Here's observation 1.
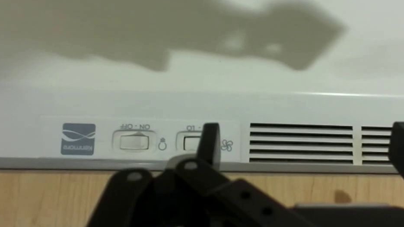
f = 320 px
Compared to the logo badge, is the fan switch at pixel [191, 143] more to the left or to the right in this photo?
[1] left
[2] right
2
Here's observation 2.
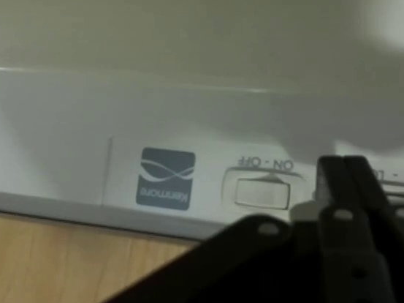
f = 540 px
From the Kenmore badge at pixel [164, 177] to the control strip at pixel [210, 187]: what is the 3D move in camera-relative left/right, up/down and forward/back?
right by 1.9 cm, then down by 0.4 cm, then back by 0.5 cm
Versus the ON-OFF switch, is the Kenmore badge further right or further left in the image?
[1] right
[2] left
2
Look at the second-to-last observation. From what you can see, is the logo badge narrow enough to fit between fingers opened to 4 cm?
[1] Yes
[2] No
1
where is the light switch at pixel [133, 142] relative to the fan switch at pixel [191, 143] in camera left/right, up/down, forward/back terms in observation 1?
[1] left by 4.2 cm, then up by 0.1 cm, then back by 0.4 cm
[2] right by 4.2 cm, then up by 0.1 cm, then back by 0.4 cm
1
